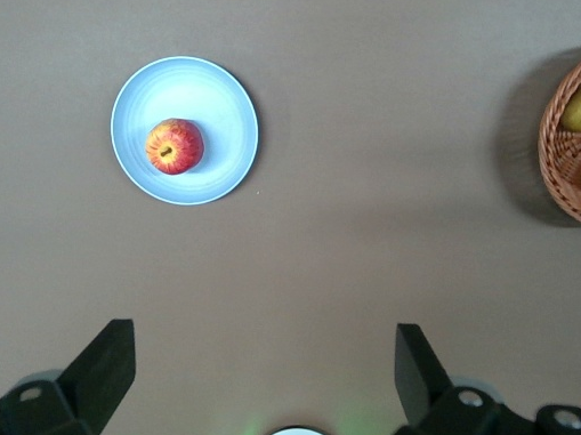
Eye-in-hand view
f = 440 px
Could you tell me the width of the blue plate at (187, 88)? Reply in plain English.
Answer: It measures about 19.7 centimetres.
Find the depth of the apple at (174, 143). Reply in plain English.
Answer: 55.5 centimetres from the camera.
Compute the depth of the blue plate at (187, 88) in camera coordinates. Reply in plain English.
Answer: That's 60.3 centimetres.
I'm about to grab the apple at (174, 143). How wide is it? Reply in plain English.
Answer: Around 7.4 centimetres, I'd say.
